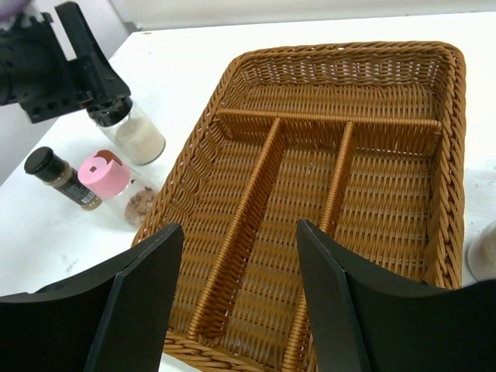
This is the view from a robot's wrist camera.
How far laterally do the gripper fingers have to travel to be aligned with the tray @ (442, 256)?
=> That's 15.3 cm to the right.
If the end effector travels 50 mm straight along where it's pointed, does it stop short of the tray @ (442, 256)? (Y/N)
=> N
